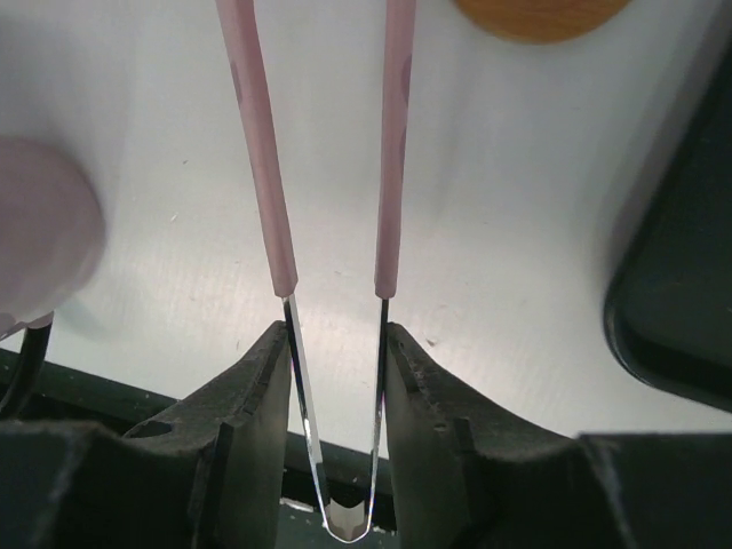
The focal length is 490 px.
The camera is separated from the surface at (549, 353) by 24.0 cm.
Depth comparison of the surface at (192, 407) and the surface at (77, 66): the farther is the surface at (77, 66).
The Euclidean distance from the surface at (326, 197) to the surface at (77, 66) measures 12.6 cm.
Of the surface at (725, 485) and the surface at (168, 292), the shallower in depth is the surface at (725, 485).
The estimated depth of the surface at (326, 197) from the camera is 22.4 cm.
Between the surface at (192, 407) and the surface at (168, 292), the distance is 17.3 cm.
In this image, the depth of the surface at (279, 70) is roughly 21.0 cm.
The straight-line distance between the surface at (725, 485) and the surface at (549, 353) is 21.9 cm.
